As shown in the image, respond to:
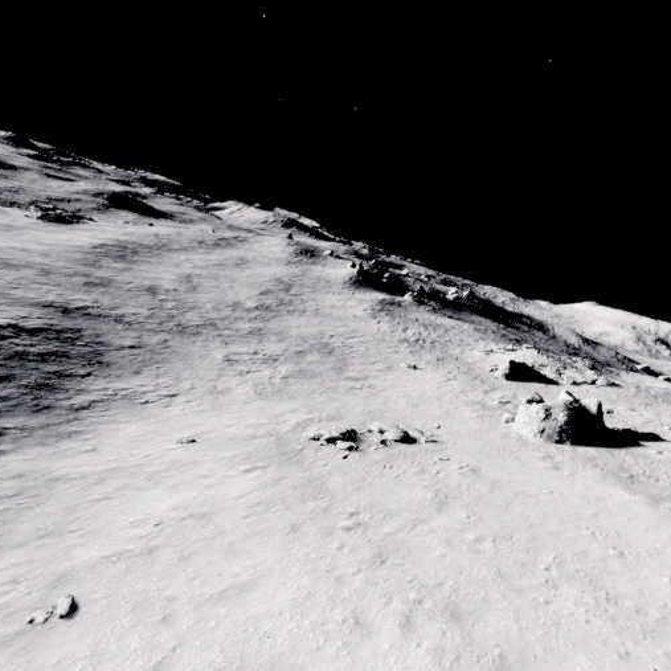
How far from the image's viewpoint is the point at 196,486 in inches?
624

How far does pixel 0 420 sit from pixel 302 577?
1660 cm

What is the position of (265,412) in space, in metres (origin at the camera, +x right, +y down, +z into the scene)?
(-4.51, 4.95, 26.70)

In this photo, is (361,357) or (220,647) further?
(361,357)

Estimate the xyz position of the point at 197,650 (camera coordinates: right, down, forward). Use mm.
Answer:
(-2821, 6449, 8385)

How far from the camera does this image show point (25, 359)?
1020 inches

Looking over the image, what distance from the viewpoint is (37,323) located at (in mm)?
32730

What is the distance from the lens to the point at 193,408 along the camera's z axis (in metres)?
26.1

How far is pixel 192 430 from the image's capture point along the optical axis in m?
22.1

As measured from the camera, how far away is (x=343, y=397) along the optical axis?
32.0 meters

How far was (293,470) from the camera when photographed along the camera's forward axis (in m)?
17.9

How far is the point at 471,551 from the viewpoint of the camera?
1226 centimetres

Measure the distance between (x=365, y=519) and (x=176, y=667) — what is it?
24.0ft

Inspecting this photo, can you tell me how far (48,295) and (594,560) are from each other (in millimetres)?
47570

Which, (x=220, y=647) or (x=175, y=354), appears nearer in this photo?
(x=220, y=647)

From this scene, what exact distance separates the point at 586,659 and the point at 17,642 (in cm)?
1152

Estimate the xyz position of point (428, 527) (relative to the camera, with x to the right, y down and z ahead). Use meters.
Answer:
(2.96, 6.20, 13.58)

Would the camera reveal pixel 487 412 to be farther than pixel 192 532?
Yes

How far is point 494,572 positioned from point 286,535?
19.5 feet

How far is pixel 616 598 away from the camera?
34.3ft

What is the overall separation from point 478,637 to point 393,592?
6.97 ft

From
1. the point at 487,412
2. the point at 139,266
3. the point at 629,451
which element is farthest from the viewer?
the point at 139,266

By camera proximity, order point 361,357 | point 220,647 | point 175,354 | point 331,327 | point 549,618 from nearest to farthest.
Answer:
point 220,647 → point 549,618 → point 175,354 → point 361,357 → point 331,327
